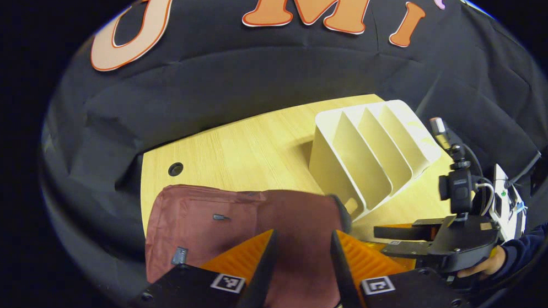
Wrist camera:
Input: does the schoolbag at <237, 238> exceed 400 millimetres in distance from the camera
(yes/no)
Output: no
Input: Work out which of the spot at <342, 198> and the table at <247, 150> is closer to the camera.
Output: spot at <342, 198>
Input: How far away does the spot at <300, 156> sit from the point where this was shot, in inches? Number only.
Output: 21.4
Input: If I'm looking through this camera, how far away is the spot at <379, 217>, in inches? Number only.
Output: 15.0
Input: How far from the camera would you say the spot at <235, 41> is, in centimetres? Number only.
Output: 35.3
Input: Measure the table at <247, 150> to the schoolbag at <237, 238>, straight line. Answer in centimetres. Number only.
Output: 32.9
